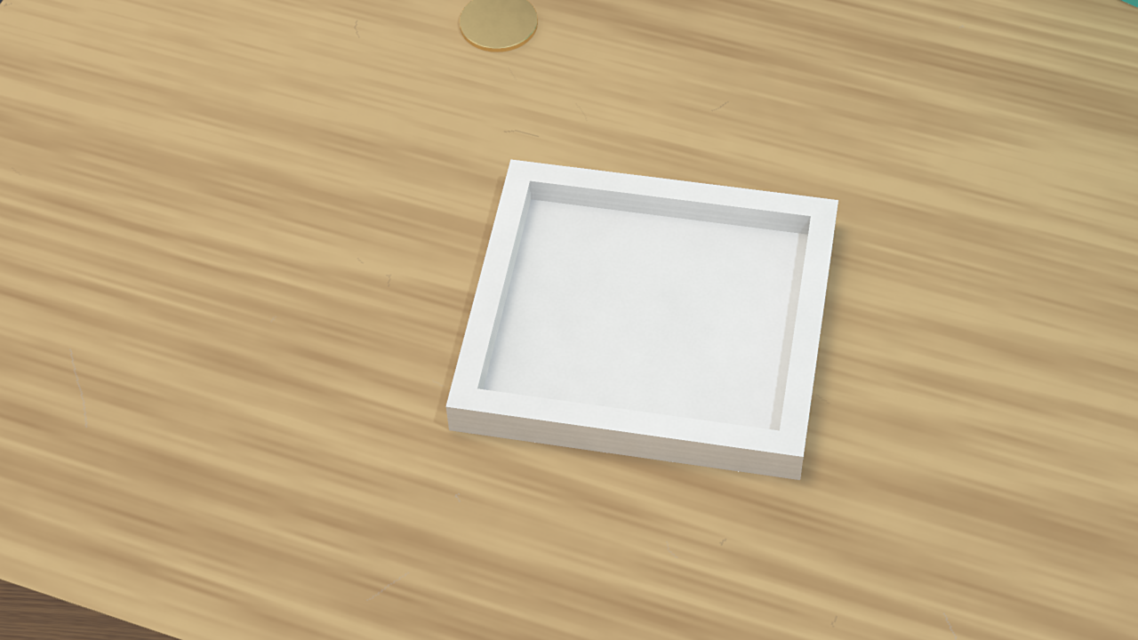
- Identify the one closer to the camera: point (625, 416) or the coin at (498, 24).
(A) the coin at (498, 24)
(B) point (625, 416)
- B
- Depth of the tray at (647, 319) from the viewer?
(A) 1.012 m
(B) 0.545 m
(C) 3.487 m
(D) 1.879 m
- B
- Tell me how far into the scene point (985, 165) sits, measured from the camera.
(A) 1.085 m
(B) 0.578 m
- B
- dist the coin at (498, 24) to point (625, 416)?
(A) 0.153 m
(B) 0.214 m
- A
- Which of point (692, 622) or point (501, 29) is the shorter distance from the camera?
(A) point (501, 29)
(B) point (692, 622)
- B
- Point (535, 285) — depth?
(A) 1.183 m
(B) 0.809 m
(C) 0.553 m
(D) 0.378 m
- C
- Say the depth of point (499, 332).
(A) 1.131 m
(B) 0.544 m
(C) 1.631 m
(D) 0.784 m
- B
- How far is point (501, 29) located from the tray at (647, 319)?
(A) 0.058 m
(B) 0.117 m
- B
